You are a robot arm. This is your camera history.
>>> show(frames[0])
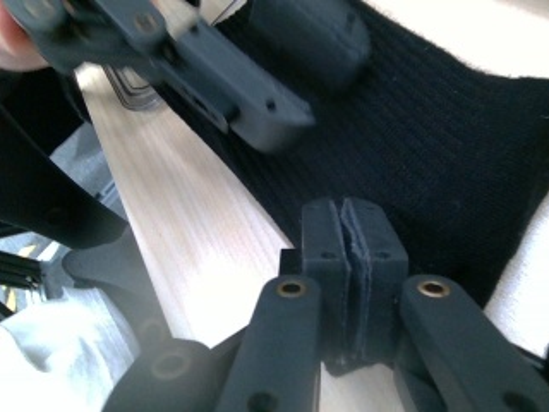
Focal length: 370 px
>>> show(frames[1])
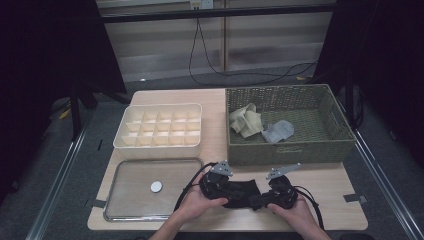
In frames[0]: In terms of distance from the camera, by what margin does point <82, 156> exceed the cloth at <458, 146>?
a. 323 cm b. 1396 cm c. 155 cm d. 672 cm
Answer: c
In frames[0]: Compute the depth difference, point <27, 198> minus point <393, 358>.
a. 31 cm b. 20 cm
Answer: a
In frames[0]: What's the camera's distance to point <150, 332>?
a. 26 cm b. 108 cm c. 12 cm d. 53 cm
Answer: a
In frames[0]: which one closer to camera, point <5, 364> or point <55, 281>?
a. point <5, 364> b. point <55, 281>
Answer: a
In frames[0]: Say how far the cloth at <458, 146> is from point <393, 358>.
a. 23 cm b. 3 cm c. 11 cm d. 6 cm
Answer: d
